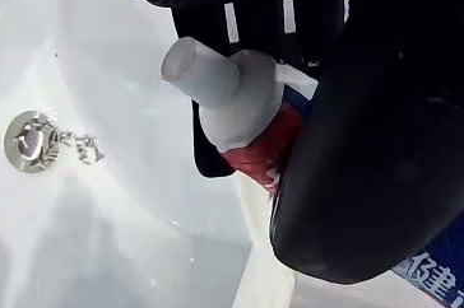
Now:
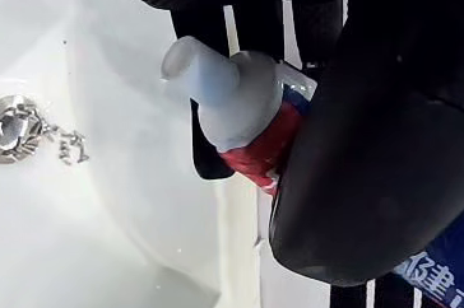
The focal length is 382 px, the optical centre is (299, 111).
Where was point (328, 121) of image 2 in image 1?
on the gripper
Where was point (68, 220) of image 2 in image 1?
[101, 214]
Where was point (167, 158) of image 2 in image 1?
[175, 137]
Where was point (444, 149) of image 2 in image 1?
on the gripper
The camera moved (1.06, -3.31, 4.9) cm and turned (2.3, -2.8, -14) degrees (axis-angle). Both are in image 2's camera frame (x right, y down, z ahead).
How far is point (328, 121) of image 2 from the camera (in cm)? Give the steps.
Match in image 1: it moves with the camera, so can't triangulate
Depth by eye ≈ 6.3 cm
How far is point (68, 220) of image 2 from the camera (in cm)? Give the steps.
Match in image 1: (101, 214)
Lens distortion: small
Corrected for the turn = (101, 214) rotated by (-2.3, 2.8, 14) degrees = (102, 179)
Shift in y = 179 − 220 = -41 px
Pixels from centre = 179 − 111 = 68 px
Depth = (focal length × move down − pixels from centre × move ahead) / shift = (382 × (-3.31) − 68 × 4.9) / (-41) = (-1264.42 − 333.2) / (-41) = -1597.62 / (-41) = 39.0 cm
